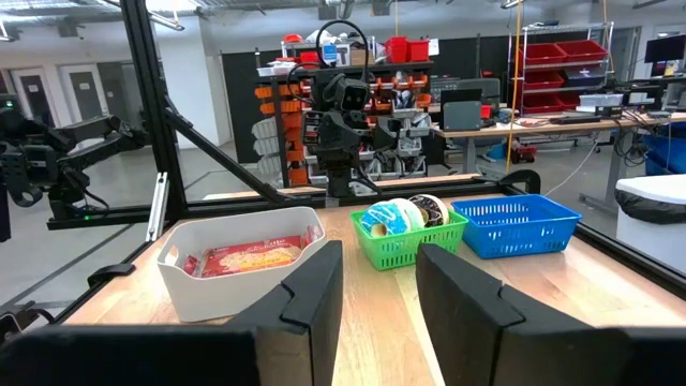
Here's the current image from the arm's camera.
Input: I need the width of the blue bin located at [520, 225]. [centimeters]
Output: 14.9 cm
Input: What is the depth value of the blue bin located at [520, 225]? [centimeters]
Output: 47.2 cm
